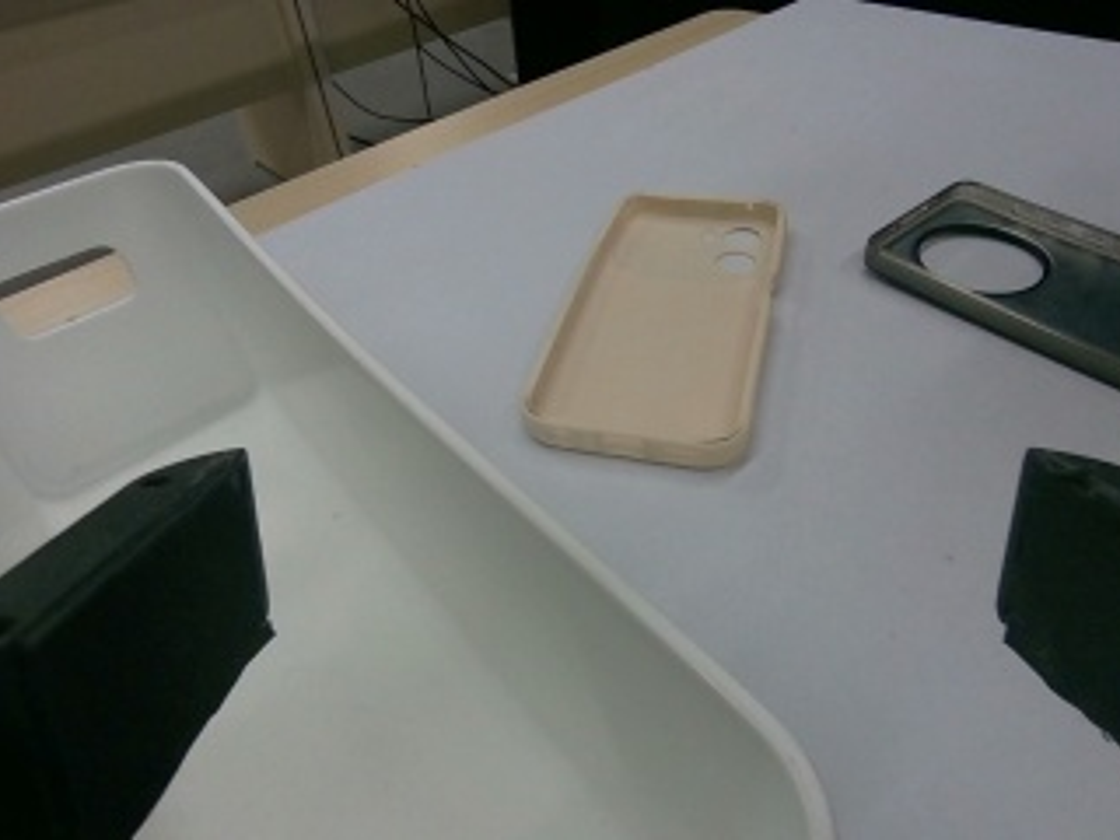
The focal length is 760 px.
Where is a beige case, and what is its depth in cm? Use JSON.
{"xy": [645, 376], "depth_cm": 29.3}
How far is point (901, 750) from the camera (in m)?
0.184
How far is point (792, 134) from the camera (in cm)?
43.8
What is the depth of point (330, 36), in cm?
156.8
